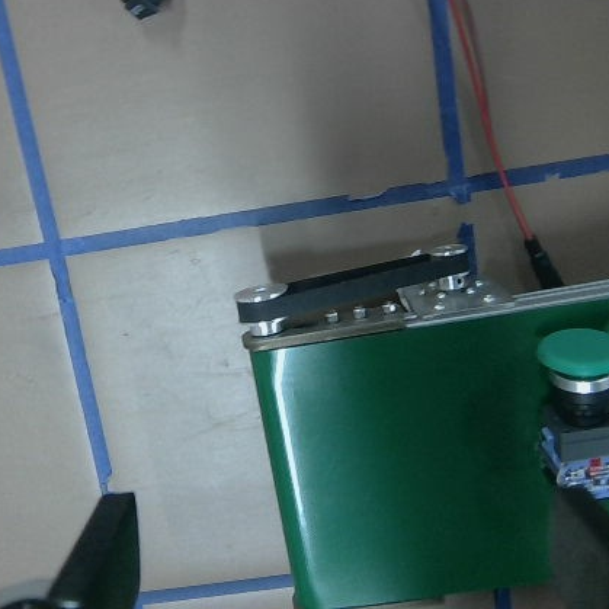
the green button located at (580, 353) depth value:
12 inches
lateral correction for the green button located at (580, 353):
Right
